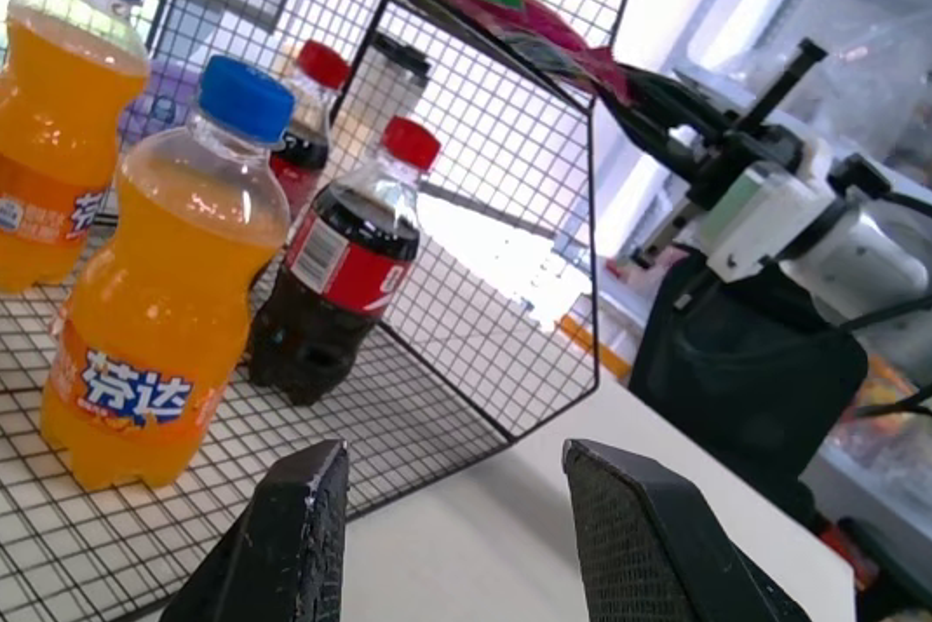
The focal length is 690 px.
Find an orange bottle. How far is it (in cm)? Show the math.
Location: (157, 328)
Endpoints: (91, 488), (255, 68)
Span in the image = sqrt((255 - 91)**2 + (488 - 68)**2) = 451 px
True span ~ 15.8 cm
Distance from the camera = focal length * true span / span in the image = 690 * 15.8 / 451 = 24.2 cm
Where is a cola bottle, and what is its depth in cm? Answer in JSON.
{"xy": [344, 276], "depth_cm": 33.2}
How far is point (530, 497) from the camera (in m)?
0.426
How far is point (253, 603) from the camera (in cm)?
6.4
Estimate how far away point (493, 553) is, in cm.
36.0
